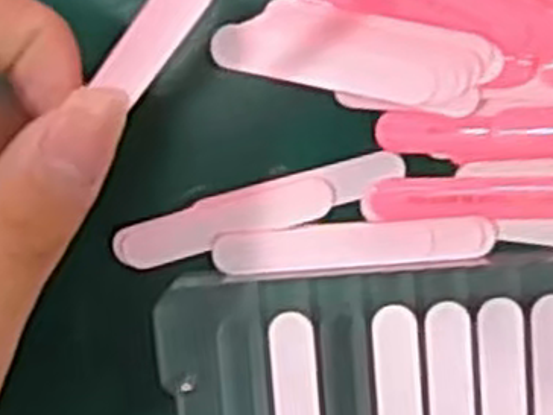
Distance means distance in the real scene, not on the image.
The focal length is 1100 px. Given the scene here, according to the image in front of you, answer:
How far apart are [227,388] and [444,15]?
9.8 centimetres

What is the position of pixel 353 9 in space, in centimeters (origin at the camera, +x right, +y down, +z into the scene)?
(1.7, -4.4, 24.9)

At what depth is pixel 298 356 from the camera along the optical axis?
254 mm

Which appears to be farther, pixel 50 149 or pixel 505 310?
pixel 505 310

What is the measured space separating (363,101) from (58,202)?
0.254ft

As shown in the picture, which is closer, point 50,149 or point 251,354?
point 50,149

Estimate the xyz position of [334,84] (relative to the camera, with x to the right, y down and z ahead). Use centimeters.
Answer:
(1.3, -2.8, 25.2)

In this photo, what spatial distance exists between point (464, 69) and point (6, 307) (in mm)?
113

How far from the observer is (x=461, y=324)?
25.1 cm

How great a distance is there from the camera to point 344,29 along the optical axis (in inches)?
9.83

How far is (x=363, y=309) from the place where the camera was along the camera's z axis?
9.89 inches

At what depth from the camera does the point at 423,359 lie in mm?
253

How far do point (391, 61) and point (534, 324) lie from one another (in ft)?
0.222

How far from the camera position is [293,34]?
251 mm

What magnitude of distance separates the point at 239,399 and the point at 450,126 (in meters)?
0.080

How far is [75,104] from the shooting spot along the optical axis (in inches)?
8.37

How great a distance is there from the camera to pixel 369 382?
10.01 inches

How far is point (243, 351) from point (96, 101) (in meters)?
0.073

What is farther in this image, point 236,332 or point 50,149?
point 236,332

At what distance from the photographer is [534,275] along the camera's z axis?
24.9cm

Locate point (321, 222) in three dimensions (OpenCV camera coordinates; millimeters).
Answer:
(11, 4, 261)
